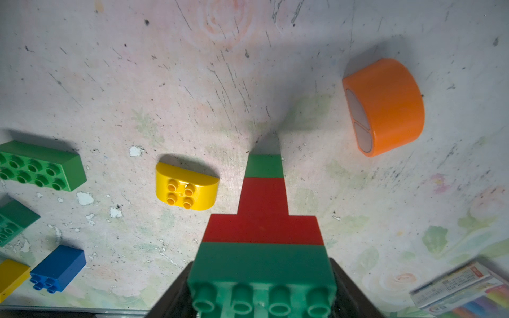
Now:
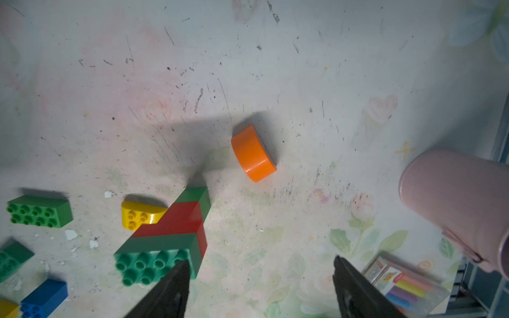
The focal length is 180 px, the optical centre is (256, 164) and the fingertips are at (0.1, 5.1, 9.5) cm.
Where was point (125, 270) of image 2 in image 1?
[212, 309]
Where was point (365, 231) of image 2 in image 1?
[473, 232]
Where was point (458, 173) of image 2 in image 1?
out of view
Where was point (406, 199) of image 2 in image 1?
out of view
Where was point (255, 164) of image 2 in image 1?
[396, 127]
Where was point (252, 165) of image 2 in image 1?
[390, 128]
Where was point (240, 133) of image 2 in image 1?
[366, 73]
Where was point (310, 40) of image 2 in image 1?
out of view
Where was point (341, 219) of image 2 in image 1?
[450, 215]
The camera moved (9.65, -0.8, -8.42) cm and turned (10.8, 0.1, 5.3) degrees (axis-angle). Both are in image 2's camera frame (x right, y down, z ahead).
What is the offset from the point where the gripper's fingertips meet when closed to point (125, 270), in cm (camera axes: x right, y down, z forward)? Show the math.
Match in image 1: (212, 309)
Lens distortion: small
With the camera's turn undone = (212, 309) rotated by (-10.8, -0.1, -5.3) degrees = (221, 381)
Shift in y = 381 - 270 = 111 px
Pixels from centre = 381 - 164 = 217 px
Depth = (focal length · move down - pixels from centre · move ahead) / shift = (180 · (-0.8) - 217 · (-8.42)) / 111 = (-144 - (-1827.14)) / 111 = 1683.14 / 111 = 15.2 cm
Right of the camera ≈ -11.1 cm
Down from the camera ≈ 8.4 cm
Offset = (right, down, depth) - fingertips = (-11.1, 8.4, 15.2) - (0.1, 5.1, 9.5) = (-11.2, 3.3, 5.7) cm
If I closed now, would that point be between the fingertips? no
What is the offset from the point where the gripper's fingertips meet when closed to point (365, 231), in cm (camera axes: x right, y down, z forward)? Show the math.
Match in image 1: (473, 232)
Lens distortion: small
With the camera's turn undone = (473, 232) rotated by (-10.8, -0.1, -5.3) degrees = (498, 251)
Shift in x = 498 - 365 = 133 px
Pixels from centre = 498 - 256 = 242 px
Depth = (focal length · move right - pixels from centre · move ahead) / shift = (180 · 9.65 - 242 · (-8.42)) / 133 = (1737 - (-2037.64)) / 133 = 3774.64 / 133 = 28.4 cm
Right of the camera ≈ 17.2 cm
Down from the camera ≈ 9.9 cm
Offset = (right, down, depth) - fingertips = (17.2, 9.9, 28.4) - (0.1, 5.1, 9.5) = (17.1, 4.8, 18.9) cm
If I closed now, would that point be between the fingertips? no
